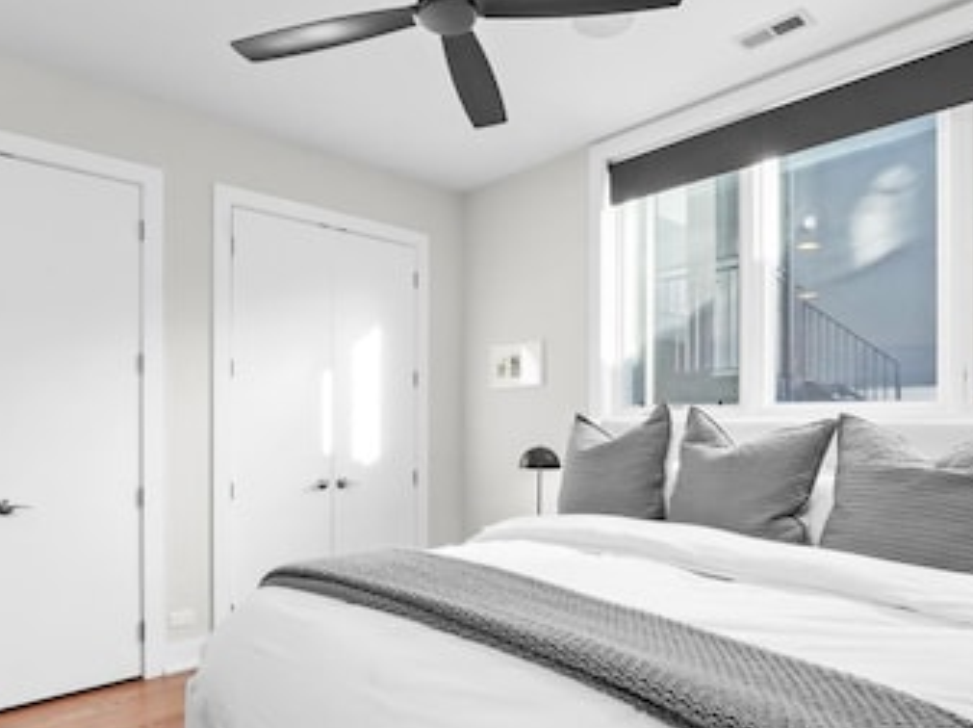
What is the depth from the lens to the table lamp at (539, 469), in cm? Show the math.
Opposite edges: (524, 451), (544, 513)
Actual size parallel to the image plane ≈ 32.9 cm
Apparent size = sqrt((544 - 524)^2 + (513 - 451)^2) = 65 px
Focal length ≈ 730 px
Depth = focal length * actual size / apparent size = 730 * 32.9 / 65 = 369.5 cm
